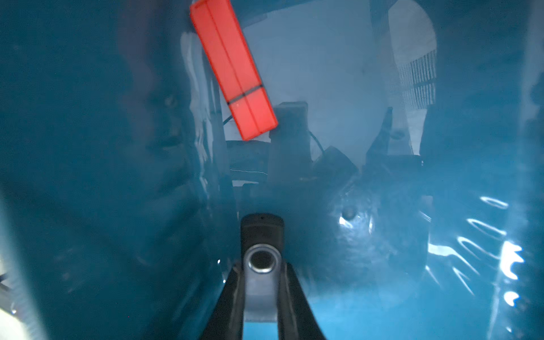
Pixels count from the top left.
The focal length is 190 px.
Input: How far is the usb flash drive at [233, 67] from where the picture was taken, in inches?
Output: Approximately 2.9 inches
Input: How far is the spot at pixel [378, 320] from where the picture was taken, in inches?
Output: Approximately 3.9 inches
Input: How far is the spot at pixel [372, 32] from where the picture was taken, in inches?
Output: Approximately 2.8 inches
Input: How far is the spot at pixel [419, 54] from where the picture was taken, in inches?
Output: Approximately 2.8 inches
